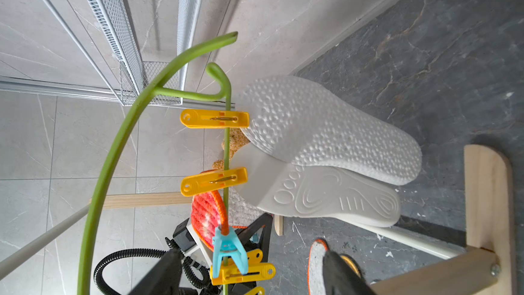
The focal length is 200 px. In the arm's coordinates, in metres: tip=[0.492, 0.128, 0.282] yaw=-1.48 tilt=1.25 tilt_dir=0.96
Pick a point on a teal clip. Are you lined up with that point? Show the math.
Teal clip: pixel (226, 251)
Where the gripper would land if lowered vertically: (501, 225)
Error right in the image ≈ -0.080 m
Error up in the image ≈ -0.018 m
Image right, in the arm's axes = (cos(yaw), sin(yaw)) = (cos(-1.48), sin(-1.48)) = (0.091, -0.996)
Image up, in the arm's axes = (-sin(yaw), cos(yaw)) = (0.996, 0.091)
Move = error right × image right + error up × image up = -0.080 × (0.091, -0.996) + (-0.018) × (0.996, 0.091) = (-0.025, 0.078) m
Goal = tip + move = (0.492, 0.128) + (-0.025, 0.078) = (0.467, 0.206) m
Distance to move = √((-0.025)² + 0.078²) = 0.082 m
Lined up (within 0.02 m)? 0.082 ≥ 0.02, so no
